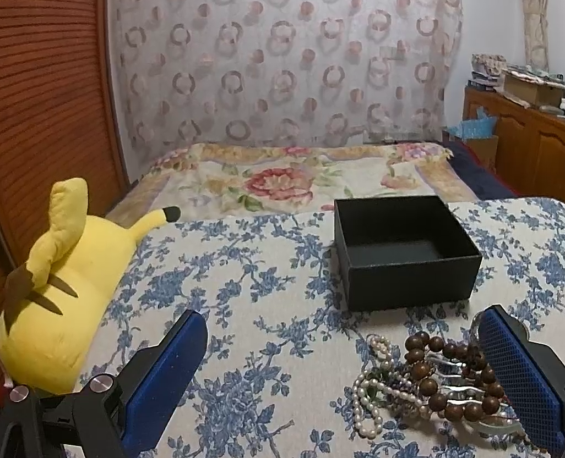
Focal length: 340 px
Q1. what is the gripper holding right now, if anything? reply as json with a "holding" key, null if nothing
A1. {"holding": null}

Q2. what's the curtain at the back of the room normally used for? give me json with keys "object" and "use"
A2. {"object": "curtain", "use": "covering a window to block light and give privacy"}

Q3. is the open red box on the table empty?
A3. the open box is actually black, not red, and it looks empty.

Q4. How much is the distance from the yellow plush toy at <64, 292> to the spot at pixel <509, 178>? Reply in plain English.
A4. approx 210.7 cm

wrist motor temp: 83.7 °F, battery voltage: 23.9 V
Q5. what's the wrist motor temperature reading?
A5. 83.7 °F

